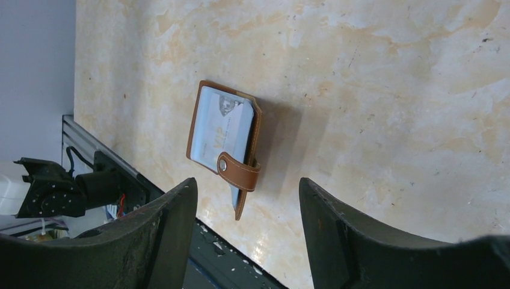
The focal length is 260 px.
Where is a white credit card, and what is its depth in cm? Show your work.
Location: (224, 120)
Edge pixels: (212, 169), (229, 93)
Apparent size = sqrt((229 - 212)**2 + (169 - 93)**2) = 78 px
Actual size ~ 9.4 cm
Distance from the camera = focal length * actual size / apparent size = 260 * 9.4 / 78 = 31.3 cm
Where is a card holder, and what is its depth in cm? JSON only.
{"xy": [238, 173], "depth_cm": 20.8}
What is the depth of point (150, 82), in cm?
39.7
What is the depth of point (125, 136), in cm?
46.2
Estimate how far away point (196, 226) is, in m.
0.361
